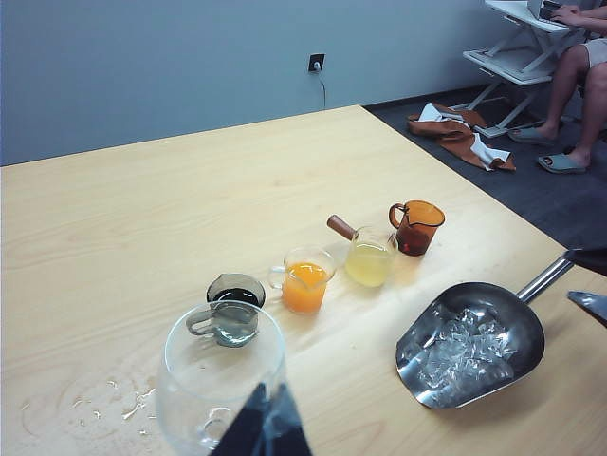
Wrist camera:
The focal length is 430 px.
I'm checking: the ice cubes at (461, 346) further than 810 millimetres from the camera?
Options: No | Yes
No
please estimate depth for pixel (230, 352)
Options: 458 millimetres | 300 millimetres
458 millimetres
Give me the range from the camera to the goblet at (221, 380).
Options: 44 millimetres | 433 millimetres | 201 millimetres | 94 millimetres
433 millimetres
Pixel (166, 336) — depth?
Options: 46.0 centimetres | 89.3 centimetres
46.0 centimetres
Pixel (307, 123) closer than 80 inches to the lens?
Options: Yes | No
Yes
